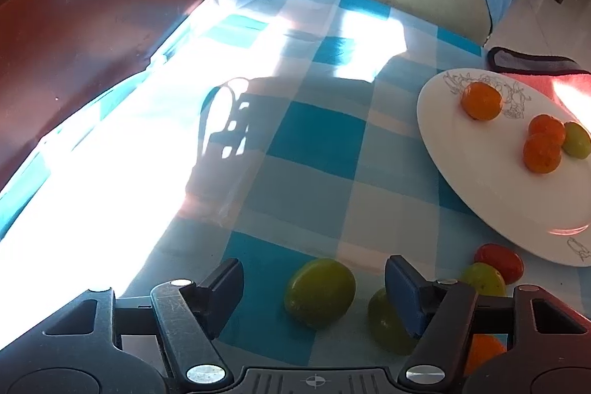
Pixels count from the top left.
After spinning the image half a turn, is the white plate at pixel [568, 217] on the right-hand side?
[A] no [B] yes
A
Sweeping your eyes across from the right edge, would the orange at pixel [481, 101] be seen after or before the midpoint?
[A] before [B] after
A
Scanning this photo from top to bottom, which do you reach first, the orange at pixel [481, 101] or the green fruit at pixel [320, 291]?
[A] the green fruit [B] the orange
B
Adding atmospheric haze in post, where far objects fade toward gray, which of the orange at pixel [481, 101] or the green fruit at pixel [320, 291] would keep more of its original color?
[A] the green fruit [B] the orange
A
